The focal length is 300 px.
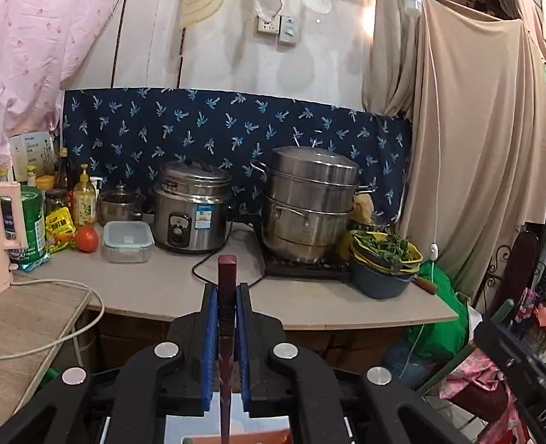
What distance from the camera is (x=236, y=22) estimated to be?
3.471 feet

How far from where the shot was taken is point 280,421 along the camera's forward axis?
1.473 feet

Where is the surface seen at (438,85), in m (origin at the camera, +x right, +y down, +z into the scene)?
(0.704, -0.539, 1.016)

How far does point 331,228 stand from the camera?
0.875 m

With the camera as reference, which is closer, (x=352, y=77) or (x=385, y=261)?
(x=385, y=261)

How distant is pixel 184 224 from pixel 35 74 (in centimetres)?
73.0

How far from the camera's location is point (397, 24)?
40.25 inches

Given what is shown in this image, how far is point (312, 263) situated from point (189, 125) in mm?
665

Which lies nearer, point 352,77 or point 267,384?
point 267,384

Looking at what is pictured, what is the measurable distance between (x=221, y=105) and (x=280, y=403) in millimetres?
1114

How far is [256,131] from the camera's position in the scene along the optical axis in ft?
3.639

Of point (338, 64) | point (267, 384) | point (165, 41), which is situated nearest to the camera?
point (267, 384)

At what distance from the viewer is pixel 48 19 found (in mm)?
604

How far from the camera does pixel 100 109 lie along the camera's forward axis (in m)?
0.976

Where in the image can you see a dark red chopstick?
(225, 366)

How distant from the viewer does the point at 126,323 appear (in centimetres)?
75.2

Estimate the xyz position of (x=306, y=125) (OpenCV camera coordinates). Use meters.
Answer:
(0.137, -0.373, 1.136)

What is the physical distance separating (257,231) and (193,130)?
1.470 feet
